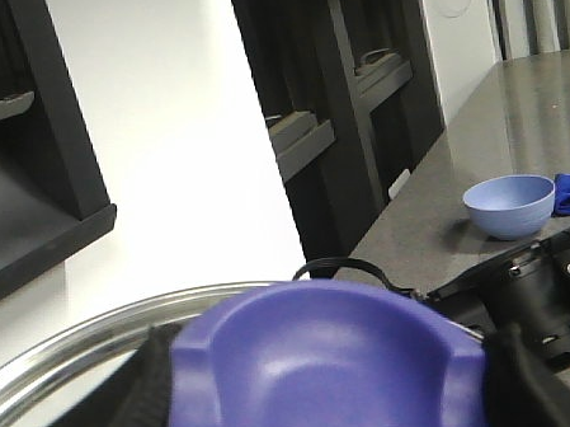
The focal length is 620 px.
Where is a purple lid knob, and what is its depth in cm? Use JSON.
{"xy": [328, 398], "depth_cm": 10.2}
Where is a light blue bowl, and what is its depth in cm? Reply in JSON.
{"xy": [510, 207], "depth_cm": 93.1}
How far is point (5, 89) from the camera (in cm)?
46.3
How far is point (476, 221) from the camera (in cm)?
99.1
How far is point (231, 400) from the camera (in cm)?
9.7
